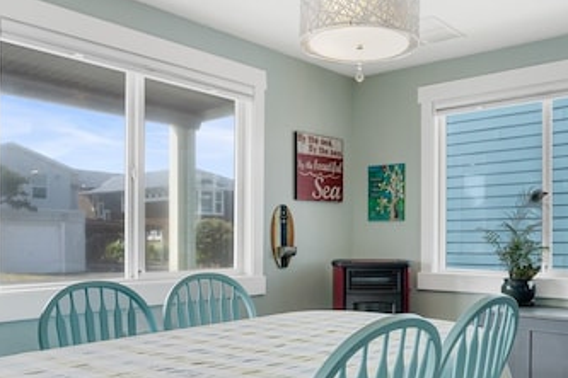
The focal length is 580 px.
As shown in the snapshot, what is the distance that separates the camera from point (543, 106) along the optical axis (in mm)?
3623

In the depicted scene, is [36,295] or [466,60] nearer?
[36,295]

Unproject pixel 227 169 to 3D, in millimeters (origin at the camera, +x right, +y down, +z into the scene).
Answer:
(-351, -117, 3739)

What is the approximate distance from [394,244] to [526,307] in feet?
3.69

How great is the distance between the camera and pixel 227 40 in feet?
12.0

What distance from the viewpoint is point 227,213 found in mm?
3713

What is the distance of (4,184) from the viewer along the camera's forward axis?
273 cm

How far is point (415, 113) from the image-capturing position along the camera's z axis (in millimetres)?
4131

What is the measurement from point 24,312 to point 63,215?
0.53 m

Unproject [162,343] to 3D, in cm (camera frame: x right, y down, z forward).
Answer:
(-42, 54, 202)

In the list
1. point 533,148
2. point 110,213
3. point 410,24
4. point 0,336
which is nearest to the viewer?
point 410,24

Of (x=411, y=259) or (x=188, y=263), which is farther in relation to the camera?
(x=411, y=259)

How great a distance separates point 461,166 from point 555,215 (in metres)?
0.73

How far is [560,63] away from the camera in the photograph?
3.47m

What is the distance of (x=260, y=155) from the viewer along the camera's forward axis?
12.4 feet

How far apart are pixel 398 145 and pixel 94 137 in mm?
2137

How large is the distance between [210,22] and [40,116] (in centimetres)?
113

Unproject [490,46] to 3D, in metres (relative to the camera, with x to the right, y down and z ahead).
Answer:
(1.33, -0.91, 3.72)

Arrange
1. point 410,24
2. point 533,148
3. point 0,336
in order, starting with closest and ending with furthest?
point 410,24
point 0,336
point 533,148

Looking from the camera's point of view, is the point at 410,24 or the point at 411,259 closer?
the point at 410,24

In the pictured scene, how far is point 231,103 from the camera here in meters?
3.77

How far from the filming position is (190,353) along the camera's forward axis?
73.0 inches

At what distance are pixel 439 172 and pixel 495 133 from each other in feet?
1.53
